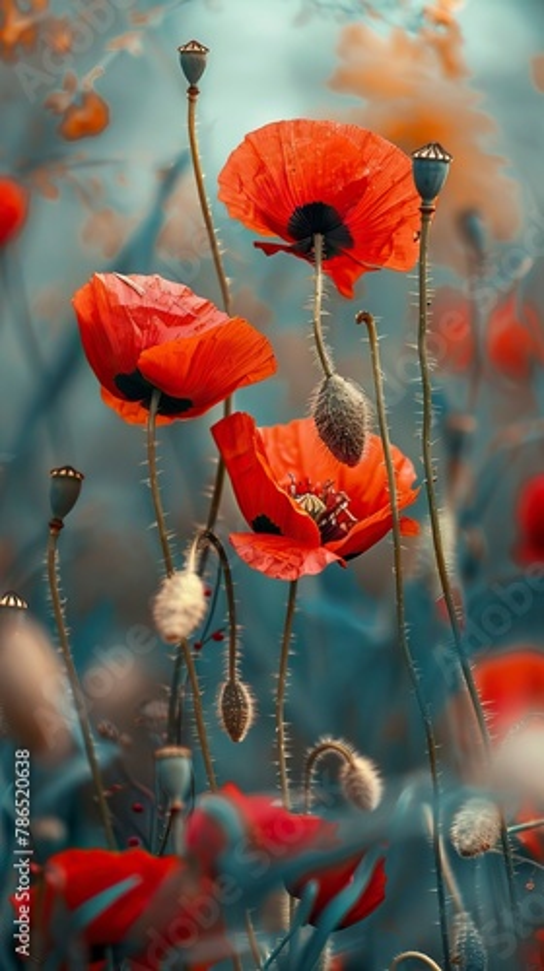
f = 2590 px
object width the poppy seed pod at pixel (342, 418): 1.5 cm
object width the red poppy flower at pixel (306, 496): 5.5 cm
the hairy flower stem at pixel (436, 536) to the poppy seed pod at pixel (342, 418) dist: 4.2 cm
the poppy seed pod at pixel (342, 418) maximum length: 2.5 cm
